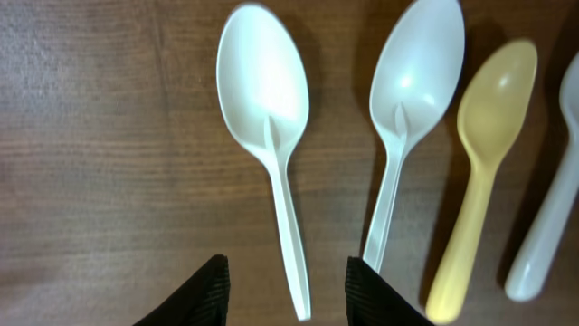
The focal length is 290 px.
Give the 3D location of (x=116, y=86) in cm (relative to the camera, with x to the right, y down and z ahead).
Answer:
(-7.3, -3.2, 12.5)

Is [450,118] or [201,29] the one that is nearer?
[201,29]

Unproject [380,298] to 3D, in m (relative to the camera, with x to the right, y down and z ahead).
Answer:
(0.021, 0.030, 0.065)

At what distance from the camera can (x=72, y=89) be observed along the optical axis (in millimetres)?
124

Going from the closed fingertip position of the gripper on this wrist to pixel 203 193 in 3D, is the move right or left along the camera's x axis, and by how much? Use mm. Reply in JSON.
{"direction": "left", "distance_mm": 41}

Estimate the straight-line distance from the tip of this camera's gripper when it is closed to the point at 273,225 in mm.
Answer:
60

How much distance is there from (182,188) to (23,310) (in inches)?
4.47

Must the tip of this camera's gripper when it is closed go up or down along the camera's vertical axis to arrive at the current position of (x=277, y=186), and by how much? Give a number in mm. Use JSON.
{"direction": "up", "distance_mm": 23}

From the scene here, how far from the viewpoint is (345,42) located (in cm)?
12.7

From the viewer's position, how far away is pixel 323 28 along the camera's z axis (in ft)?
0.410

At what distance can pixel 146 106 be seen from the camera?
5.07 inches

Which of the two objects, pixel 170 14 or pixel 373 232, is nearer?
pixel 170 14

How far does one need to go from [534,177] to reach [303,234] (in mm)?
130

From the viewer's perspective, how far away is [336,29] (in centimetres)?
12.6

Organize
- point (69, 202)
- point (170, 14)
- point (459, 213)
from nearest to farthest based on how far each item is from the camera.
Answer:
point (170, 14) → point (69, 202) → point (459, 213)

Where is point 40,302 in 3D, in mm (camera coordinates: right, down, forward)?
(-133, 75, 156)

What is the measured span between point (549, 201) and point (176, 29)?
203 millimetres

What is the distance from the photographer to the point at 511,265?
0.584 feet

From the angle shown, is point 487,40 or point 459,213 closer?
point 487,40

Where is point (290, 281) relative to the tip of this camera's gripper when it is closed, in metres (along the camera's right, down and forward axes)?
(0.003, 0.032, 0.069)

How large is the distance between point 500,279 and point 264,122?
177 mm

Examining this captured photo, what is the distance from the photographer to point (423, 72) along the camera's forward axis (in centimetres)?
12.1

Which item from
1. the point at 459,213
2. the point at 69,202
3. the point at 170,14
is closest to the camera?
the point at 170,14

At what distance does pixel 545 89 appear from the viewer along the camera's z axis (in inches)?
5.62

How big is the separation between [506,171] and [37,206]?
239mm

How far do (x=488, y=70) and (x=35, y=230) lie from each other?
223 millimetres

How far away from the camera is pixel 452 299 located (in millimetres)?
169
